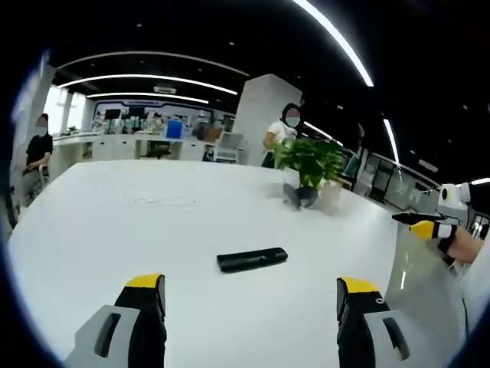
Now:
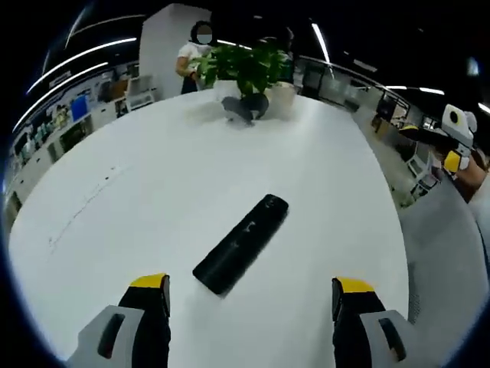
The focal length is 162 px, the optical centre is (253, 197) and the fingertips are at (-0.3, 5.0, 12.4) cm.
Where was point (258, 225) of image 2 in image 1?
[264, 257]
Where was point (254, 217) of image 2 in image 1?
[265, 254]
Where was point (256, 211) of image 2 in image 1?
[267, 252]
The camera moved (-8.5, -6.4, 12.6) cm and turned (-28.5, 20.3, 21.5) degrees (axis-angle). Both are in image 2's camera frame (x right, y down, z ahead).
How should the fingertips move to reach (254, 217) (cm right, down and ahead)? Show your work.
Same point in image 1: (265, 254)
Lens distortion: small
Corrected for the turn = (265, 254) rotated by (28.5, -20.3, -21.5) degrees = (212, 175)
Parallax in x = 212 - 254 = -42 px
Pixels from centre = 212 - 253 = -41 px
Depth = (focal length · move right - pixels from centre · move ahead) / parallax = (162 · (-8.5) - (-41) · 12.6) / (-42) = (-1377 - (-516.6)) / (-42) = -860.4 / (-42) = 20.5 cm
Right of the camera = (x - centre x) · depth / focal length = (254 - 253) · 20.5 / 162 = 0.1 cm
Down from the camera = (y - centre y) · depth / focal length = (217 - 197) · 20.5 / 162 = 2.5 cm
From the fingertips = (right, down, depth) - fingertips = (0.1, 2.5, 20.5) - (-0.3, 5.0, 12.4) = (0.4, -2.5, 8.1) cm
Would the fingertips close on that exact spot? no
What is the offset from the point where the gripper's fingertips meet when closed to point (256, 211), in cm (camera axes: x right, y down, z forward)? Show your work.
Same point in image 1: (267, 252)
Lens distortion: small
Corrected for the turn = (267, 252) rotated by (28.5, -20.3, -21.5) degrees = (213, 173)
Parallax in x = 213 - 256 = -43 px
Pixels from centre = 213 - 253 = -40 px
Depth = (focal length · move right - pixels from centre · move ahead) / parallax = (162 · (-8.5) - (-40) · 12.6) / (-43) = (-1377 - (-504)) / (-43) = -873 / (-43) = 20.3 cm
Right of the camera = (x - centre x) · depth / focal length = (256 - 253) · 20.3 / 162 = 0.4 cm
Down from the camera = (y - centre y) · depth / focal length = (211 - 197) · 20.3 / 162 = 1.8 cm
From the fingertips = (right, down, depth) - fingertips = (0.4, 1.8, 20.3) - (-0.3, 5.0, 12.4) = (0.7, -3.2, 7.9) cm
Would the fingertips close on that exact spot? no
